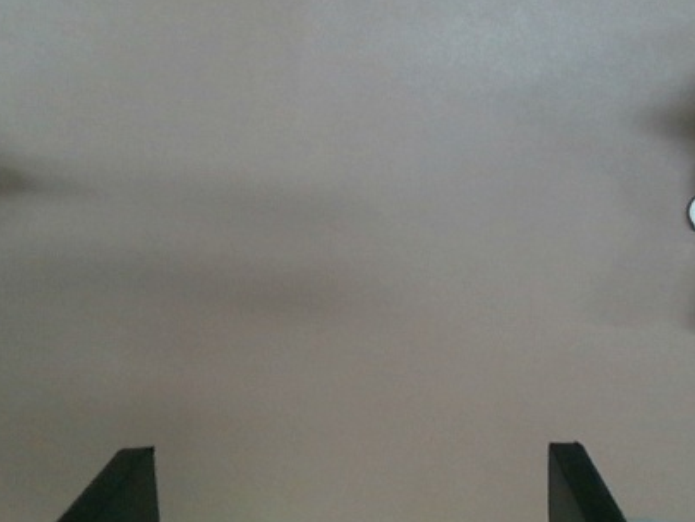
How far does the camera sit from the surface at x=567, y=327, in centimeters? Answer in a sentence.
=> From the lens, the surface at x=567, y=327 is about 65.8 centimetres away.
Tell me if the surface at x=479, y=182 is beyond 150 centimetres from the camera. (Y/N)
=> N
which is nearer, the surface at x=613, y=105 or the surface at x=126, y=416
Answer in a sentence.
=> Of the surface at x=613, y=105 and the surface at x=126, y=416, the lower depth value goes to the surface at x=613, y=105.
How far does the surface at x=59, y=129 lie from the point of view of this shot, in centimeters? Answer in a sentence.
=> The surface at x=59, y=129 sits 64.4 centimetres from the camera.
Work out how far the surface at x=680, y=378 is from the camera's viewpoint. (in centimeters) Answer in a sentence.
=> The surface at x=680, y=378 sits 66.2 centimetres from the camera.
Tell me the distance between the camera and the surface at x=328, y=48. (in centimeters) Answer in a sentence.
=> The surface at x=328, y=48 is at a depth of 60.8 centimetres.
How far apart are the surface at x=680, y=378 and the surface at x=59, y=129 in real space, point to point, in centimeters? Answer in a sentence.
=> A string stretched from the surface at x=680, y=378 to the surface at x=59, y=129 would measure 66.2 centimetres.
